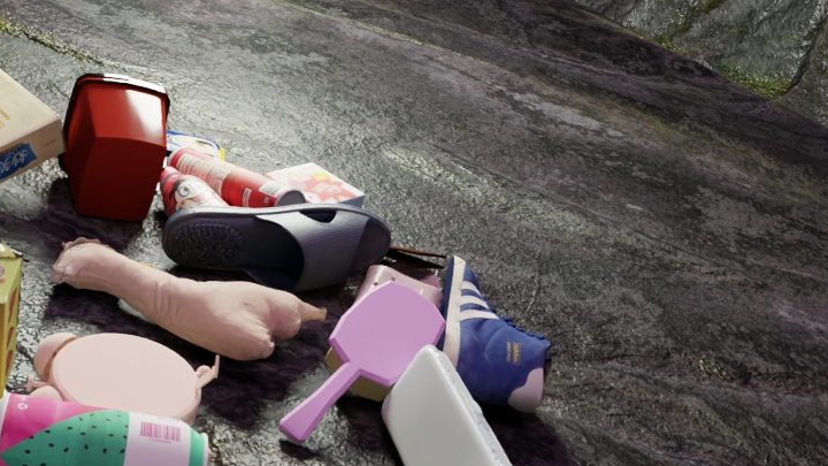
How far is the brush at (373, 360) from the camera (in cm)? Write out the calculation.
Edges: (282, 433), (423, 296)
Actual span across the view ≈ 19.4 cm
Span in the image = √((423 − 282)² + (433 − 296)²) = 197 px
Focal length ≈ 1060 px
Depth = focal length × actual span ÷ span in the image = 1060 × 19.4 ÷ 197 = 104.4 cm
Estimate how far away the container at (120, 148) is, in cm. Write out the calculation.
Edges: (113, 74), (113, 220)
Actual span across the view ≈ 17.8 cm
Span in the image = 220 − 74 = 146 px
Depth = focal length × actual span ÷ span in the image = 1060 × 17.8 ÷ 146 = 129.2 cm
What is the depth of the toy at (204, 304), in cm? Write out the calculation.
Edges: (62, 249), (324, 320)
Actual span across the view ≈ 28.3 cm
Span in the image = √((324 − 62)² + (320 − 249)²) = 271 px
Depth = focal length × actual span ÷ span in the image = 1060 × 28.3 ÷ 271 = 110.7 cm
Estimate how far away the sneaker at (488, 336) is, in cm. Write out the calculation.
Edges: (449, 257), (535, 410)
Actual span across the view ≈ 19.1 cm
Span in the image = √((535 − 449)² + (410 − 257)²) = 176 px
Depth = focal length × actual span ÷ span in the image = 1060 × 19.1 ÷ 176 = 115.0 cm
